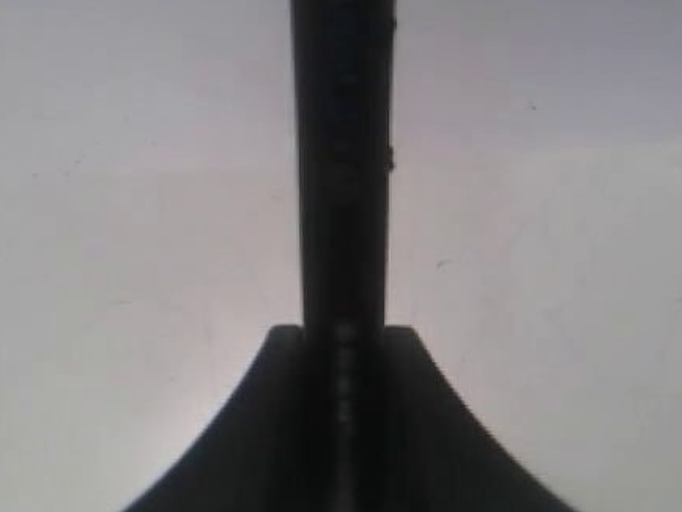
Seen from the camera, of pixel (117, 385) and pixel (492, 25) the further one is pixel (117, 385).
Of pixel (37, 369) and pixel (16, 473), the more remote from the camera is pixel (16, 473).
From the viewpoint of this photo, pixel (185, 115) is 15.6 centimetres away.
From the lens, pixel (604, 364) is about 17.4 centimetres away.
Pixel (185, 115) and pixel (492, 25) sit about 6.5 centimetres from each other.
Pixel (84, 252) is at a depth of 19.1 centimetres.
